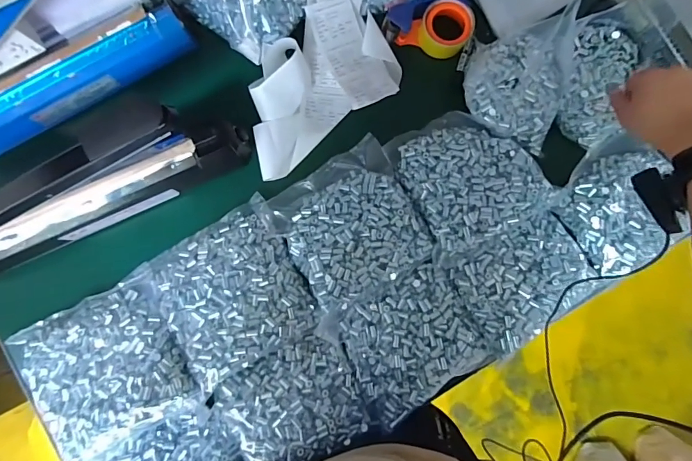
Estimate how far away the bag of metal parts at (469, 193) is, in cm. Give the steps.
Edge pixels: (421, 214), (531, 154)
Real size ≈ 19.9 cm
Size in the image = √((531 − 421)² + (214 − 154)²) = 125 px
Focal length ≈ 410 px
Depth = focal length × real size ÷ size in the image = 410 × 19.9 ÷ 125 = 65.3 cm
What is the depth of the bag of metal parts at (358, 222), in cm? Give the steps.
Edge pixels: (293, 264), (407, 194)
Real size ≈ 20.6 cm
Size in the image = √((407 − 293)² + (264 − 194)²) = 134 px
Depth = focal length × real size ÷ size in the image = 410 × 20.6 ÷ 134 = 63.0 cm
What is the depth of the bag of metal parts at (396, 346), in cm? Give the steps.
Edge pixels: (359, 393), (475, 324)
Real size ≈ 19.9 cm
Size in the image = √((475 − 359)² + (393 − 324)²) = 135 px
Depth = focal length × real size ÷ size in the image = 410 × 19.9 ÷ 135 = 60.4 cm
